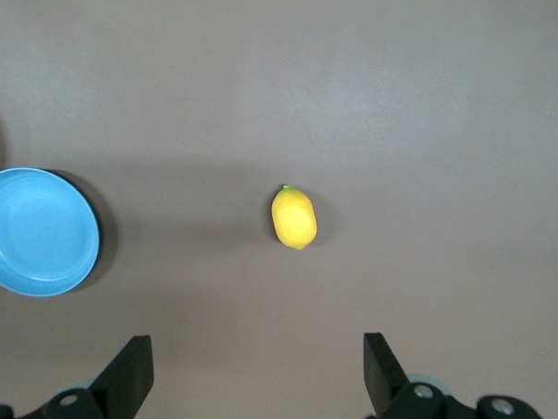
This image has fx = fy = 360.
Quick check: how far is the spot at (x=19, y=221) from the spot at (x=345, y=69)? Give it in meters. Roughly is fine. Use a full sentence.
The 3D distance between the spot at (x=19, y=221) and the spot at (x=345, y=69) comes to 0.54 m.

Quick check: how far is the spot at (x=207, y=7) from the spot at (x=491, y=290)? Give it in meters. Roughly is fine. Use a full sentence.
The 3D distance between the spot at (x=207, y=7) and the spot at (x=491, y=290) comes to 0.60 m.

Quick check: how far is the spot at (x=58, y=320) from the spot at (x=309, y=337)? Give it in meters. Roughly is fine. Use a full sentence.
The 3D distance between the spot at (x=58, y=320) and the spot at (x=309, y=337) comes to 0.41 m.

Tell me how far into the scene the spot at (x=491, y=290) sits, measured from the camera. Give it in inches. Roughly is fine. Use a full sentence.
Along the camera's viewing axis, the spot at (x=491, y=290) is 22 in out.

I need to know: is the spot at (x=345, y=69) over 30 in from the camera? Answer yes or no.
No

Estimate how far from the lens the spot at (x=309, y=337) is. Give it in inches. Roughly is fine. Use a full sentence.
From where the picture was taken, the spot at (x=309, y=337) is about 23 in away.

